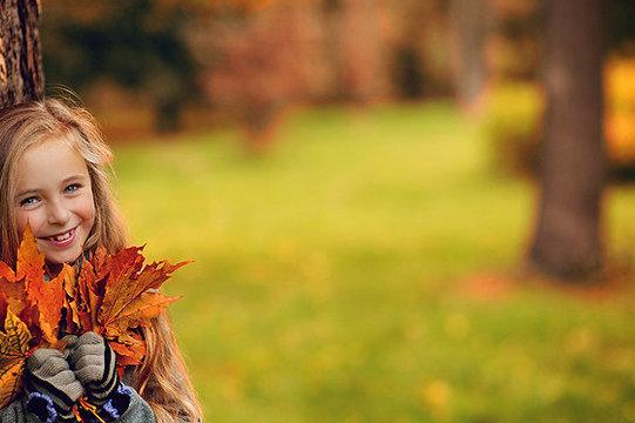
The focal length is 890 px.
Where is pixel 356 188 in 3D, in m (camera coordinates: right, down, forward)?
(0.64, -0.38, 14.77)

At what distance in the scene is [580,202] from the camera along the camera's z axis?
7.89 metres

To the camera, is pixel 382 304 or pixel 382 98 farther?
pixel 382 98

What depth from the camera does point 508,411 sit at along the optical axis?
5.26 meters

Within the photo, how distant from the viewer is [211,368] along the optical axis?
6.08 meters

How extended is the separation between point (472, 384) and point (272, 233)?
18.4 feet

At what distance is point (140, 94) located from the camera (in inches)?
892

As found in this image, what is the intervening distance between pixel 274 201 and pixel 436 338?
7.19 m

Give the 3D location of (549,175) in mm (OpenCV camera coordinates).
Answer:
(2059, -316, 8016)

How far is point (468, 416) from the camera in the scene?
5.21 meters

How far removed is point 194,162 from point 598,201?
11.5 meters

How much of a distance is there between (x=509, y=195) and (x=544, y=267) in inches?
215

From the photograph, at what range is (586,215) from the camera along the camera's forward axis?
7904 millimetres

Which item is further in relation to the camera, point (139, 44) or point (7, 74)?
point (139, 44)

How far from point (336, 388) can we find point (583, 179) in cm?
345

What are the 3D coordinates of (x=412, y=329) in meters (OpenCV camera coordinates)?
(0.73, 0.91, 6.87)

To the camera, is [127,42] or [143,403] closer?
[143,403]

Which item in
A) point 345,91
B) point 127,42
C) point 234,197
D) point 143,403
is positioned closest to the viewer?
point 143,403

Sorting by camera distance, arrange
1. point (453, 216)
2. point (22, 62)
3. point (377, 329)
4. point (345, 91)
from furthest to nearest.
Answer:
point (345, 91)
point (453, 216)
point (377, 329)
point (22, 62)

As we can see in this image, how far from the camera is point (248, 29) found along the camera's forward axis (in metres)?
19.4

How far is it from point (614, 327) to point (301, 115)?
20.3 meters

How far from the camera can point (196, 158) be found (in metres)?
18.9

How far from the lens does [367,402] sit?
5.44m
